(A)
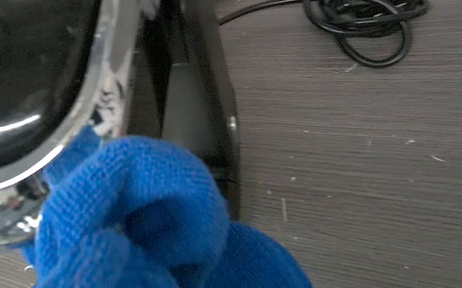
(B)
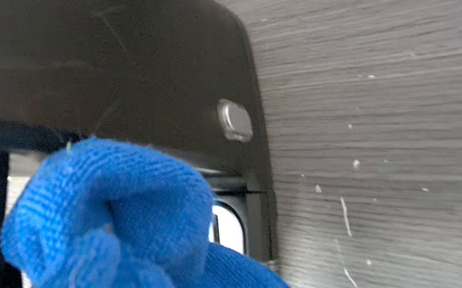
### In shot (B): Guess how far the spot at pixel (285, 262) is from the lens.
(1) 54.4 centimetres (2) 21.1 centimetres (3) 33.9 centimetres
2

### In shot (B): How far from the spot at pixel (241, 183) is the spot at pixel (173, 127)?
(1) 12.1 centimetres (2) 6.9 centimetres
2

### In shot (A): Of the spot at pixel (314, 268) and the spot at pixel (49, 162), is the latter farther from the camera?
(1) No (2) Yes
1

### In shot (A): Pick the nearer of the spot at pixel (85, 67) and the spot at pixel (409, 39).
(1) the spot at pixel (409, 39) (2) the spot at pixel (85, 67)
2

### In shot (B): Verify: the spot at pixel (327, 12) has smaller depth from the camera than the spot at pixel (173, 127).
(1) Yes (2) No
2

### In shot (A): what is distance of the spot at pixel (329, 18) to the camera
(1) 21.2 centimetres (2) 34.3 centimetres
2

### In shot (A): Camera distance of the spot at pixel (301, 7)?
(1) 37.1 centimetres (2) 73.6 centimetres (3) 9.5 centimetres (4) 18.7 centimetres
1

